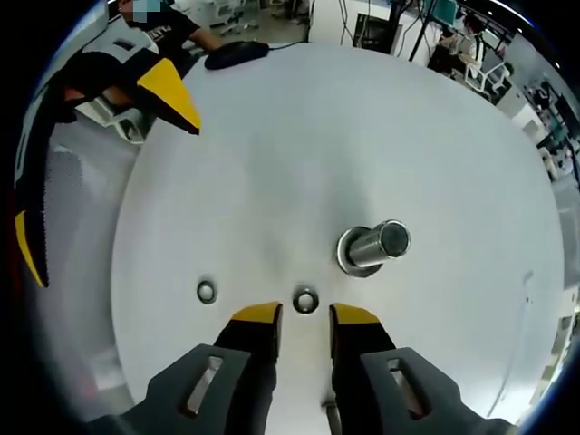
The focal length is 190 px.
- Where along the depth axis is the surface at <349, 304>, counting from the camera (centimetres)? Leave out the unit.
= 12.8
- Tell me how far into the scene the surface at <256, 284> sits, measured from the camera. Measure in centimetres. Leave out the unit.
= 13.4
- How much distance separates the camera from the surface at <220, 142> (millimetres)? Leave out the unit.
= 173
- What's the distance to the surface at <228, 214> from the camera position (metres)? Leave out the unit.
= 0.150
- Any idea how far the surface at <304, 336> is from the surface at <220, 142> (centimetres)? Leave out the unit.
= 19.0
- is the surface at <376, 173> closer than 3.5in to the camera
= No.
